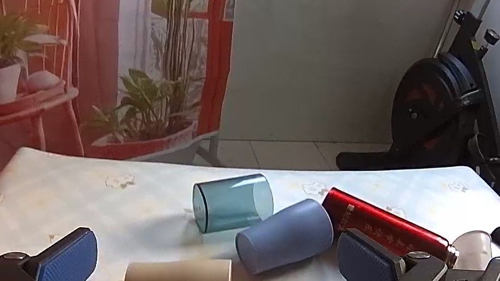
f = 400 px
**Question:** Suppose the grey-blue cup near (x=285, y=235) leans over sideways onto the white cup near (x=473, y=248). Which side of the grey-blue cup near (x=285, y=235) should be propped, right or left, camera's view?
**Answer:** right

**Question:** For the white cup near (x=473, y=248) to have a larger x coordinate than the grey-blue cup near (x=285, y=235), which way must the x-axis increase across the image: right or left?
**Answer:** right

